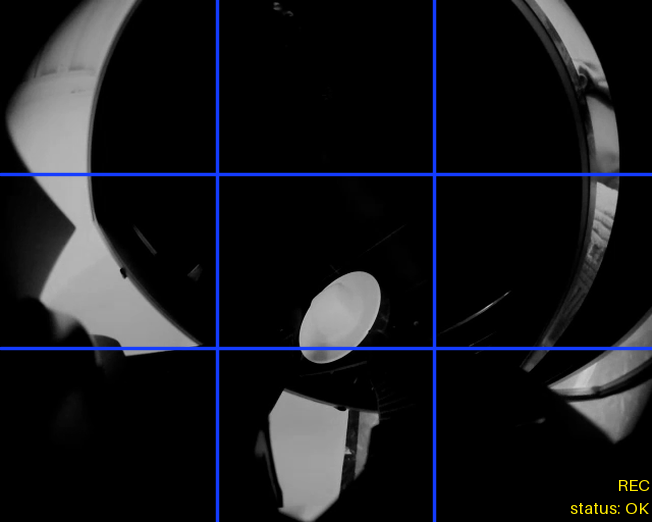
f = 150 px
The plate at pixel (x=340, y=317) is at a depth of 19.8 centimetres.
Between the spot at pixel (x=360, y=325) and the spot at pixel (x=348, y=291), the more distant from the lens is the spot at pixel (x=348, y=291).
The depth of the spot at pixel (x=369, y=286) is 20.9 centimetres.
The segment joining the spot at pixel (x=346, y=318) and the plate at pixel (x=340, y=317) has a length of 0.9 centimetres.
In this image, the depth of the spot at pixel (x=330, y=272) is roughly 42.2 centimetres.
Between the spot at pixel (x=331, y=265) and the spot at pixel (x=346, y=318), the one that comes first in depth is the spot at pixel (x=346, y=318).
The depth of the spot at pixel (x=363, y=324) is 17.3 centimetres.
